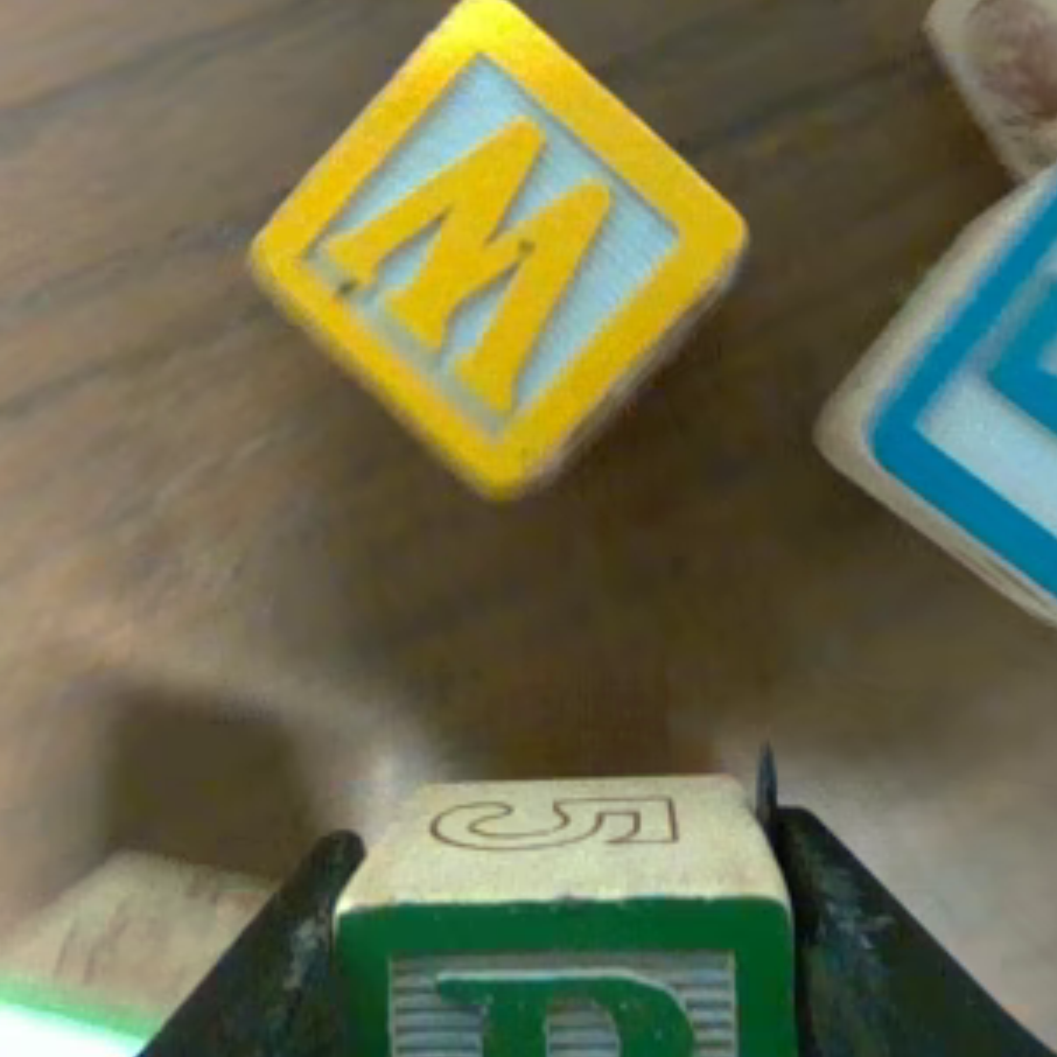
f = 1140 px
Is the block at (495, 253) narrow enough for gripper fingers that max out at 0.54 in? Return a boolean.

False

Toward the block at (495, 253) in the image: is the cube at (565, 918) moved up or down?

Up

